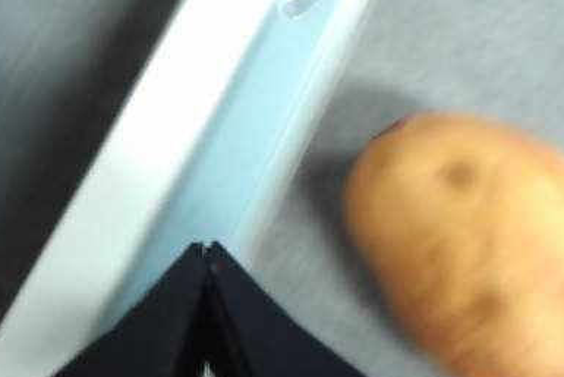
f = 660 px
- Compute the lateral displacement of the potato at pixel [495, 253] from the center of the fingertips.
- Maybe 7.5 centimetres to the right.
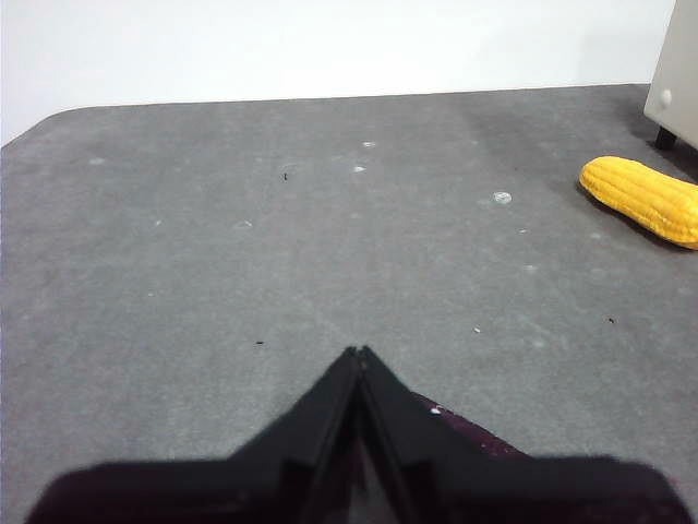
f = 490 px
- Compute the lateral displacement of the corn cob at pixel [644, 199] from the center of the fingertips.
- Maybe 21.9 centimetres to the right.
